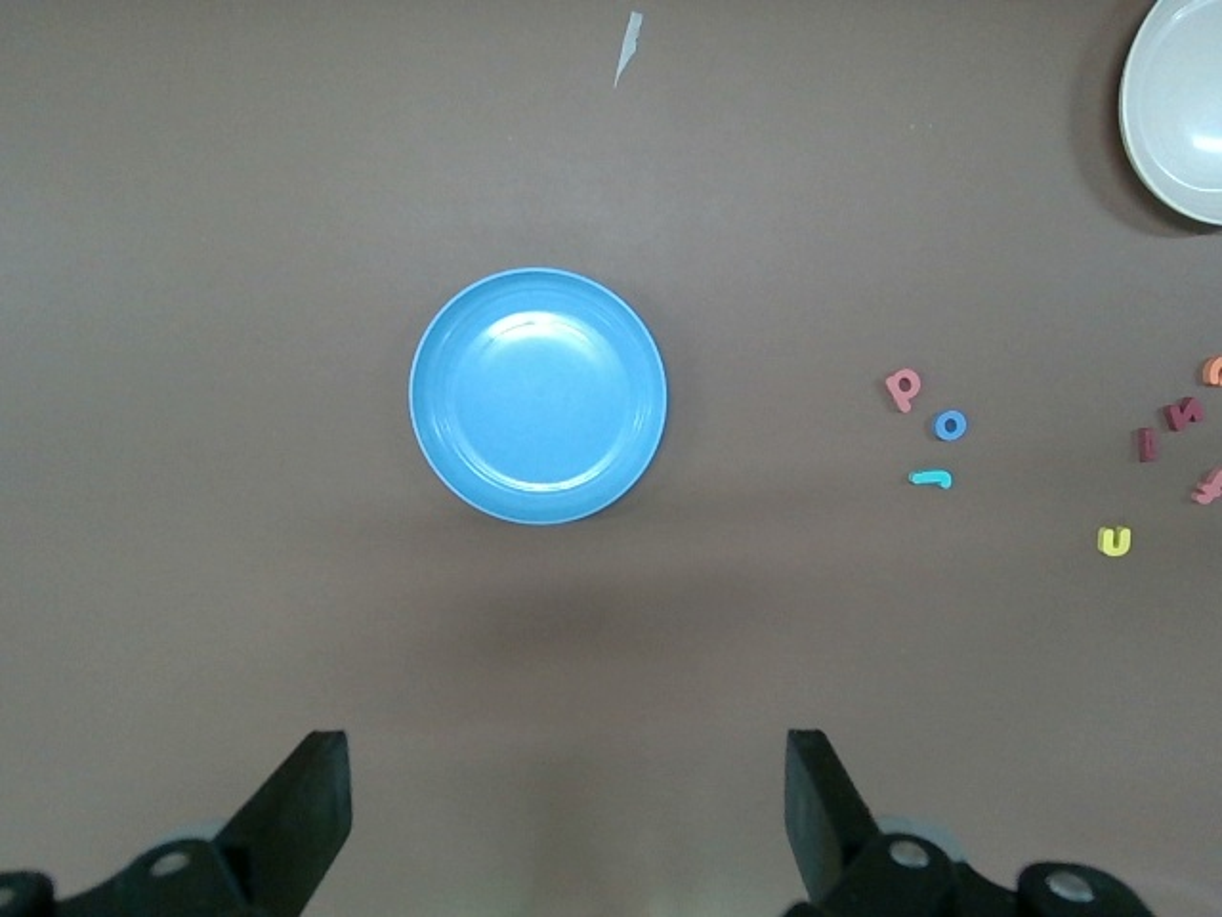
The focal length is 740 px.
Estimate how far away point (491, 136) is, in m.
0.557
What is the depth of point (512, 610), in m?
0.622
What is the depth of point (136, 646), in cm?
62.1
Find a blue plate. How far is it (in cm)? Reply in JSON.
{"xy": [539, 398], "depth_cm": 58.8}
